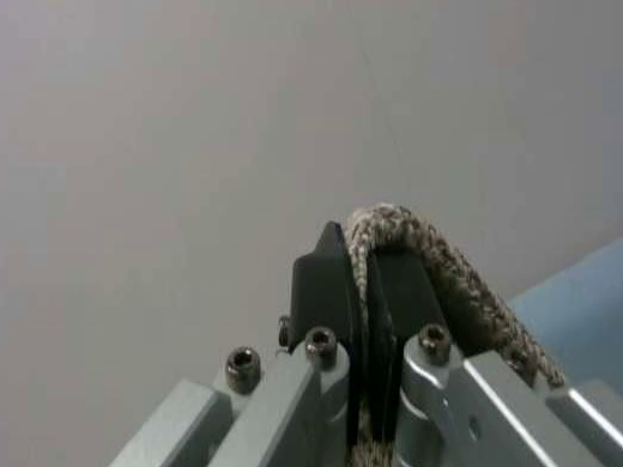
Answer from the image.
Query: how far is it the knit hem at (422, 250) to the surface at (138, 217)
Use m.
Result: 0.657 metres
Query: I need to know: is the surface at (308, 229) over 1.1 metres from the camera? Yes or no?
Result: No
Query: Can you tell how far the knit hem at (422, 250) is from the camera, in m?
Result: 0.129 metres
Query: How far does the surface at (294, 127) lie from the point of view of this shot, in m?
Result: 0.671 metres
